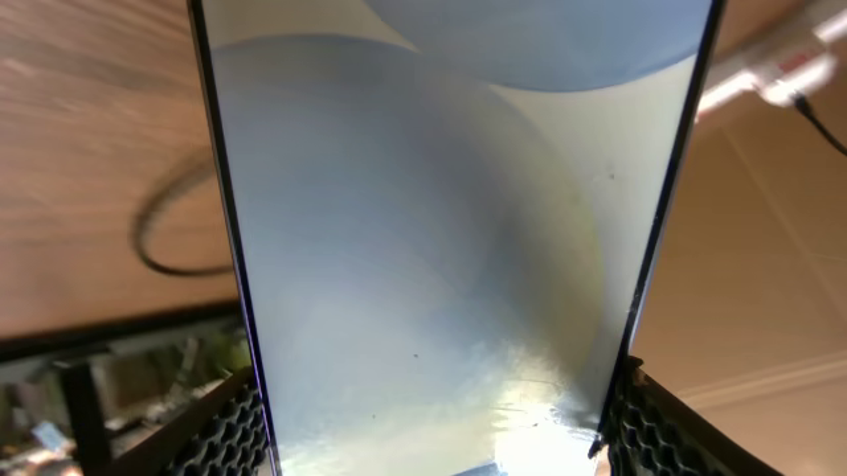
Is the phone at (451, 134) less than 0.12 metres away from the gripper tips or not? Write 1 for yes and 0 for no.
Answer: 1
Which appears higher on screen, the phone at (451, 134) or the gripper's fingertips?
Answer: the phone at (451, 134)
